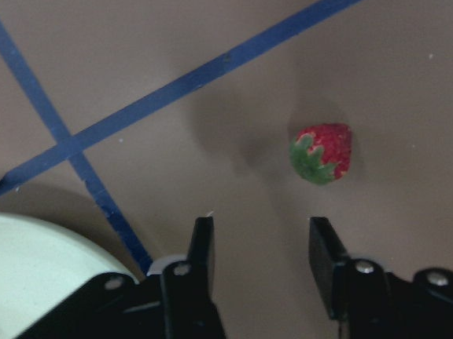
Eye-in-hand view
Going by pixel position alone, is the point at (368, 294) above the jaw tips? no
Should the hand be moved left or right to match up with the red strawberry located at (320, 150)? right
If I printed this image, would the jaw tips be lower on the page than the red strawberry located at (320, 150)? yes
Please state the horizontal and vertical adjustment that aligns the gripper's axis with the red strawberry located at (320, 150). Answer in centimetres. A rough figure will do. right 3 centimetres, up 3 centimetres
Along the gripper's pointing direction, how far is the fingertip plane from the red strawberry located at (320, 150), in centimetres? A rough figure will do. roughly 3 centimetres
